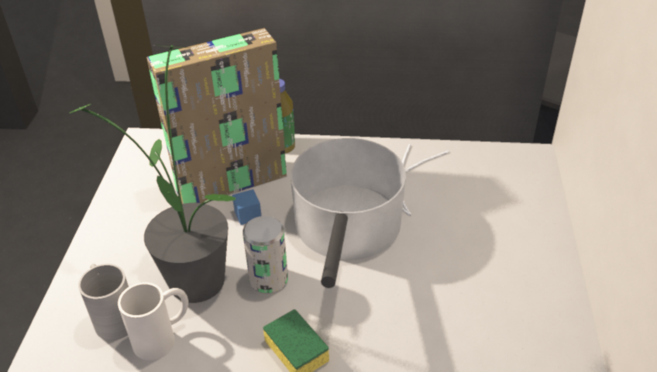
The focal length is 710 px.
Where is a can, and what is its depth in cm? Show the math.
Position in the image: (266, 254)
Edges: (261, 216), (269, 293)
Apparent size = sqrt((269 - 261)**2 + (293 - 216)**2) = 77 px
Real size ~ 13.3 cm
Depth = focal length * real size / apparent size = 710 * 13.3 / 77 = 122.6 cm
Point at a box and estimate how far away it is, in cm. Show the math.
Position in the image: (222, 114)
Edges: (169, 121), (281, 111)
Apparent size = sqrt((281 - 169)**2 + (121 - 111)**2) = 112 px
Real size ~ 20.5 cm
Depth = focal length * real size / apparent size = 710 * 20.5 / 112 = 130.0 cm
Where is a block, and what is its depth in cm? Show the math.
Position in the image: (246, 206)
Edges: (234, 210), (259, 203)
Apparent size = sqrt((259 - 234)**2 + (210 - 203)**2) = 26 px
Real size ~ 4.7 cm
Depth = focal length * real size / apparent size = 710 * 4.7 / 26 = 128.3 cm
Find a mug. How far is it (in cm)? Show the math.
Position in the image: (106, 305)
Edges: (103, 263), (103, 339)
Apparent size = 339 - 263 = 76 px
Real size ~ 11.9 cm
Depth = focal length * real size / apparent size = 710 * 11.9 / 76 = 111.2 cm
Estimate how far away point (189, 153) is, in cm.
127.2
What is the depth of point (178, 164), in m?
1.276
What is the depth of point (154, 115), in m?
2.746
